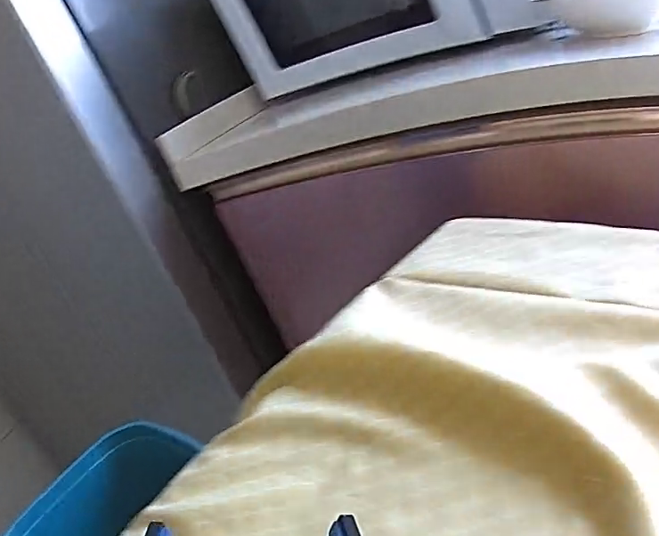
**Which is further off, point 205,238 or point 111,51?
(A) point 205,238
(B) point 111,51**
(A)

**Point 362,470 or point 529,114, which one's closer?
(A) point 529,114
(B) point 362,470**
(B)

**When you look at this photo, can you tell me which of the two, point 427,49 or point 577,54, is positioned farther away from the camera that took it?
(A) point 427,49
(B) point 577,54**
(A)

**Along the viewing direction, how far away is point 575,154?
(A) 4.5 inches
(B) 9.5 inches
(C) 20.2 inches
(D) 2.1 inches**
(C)

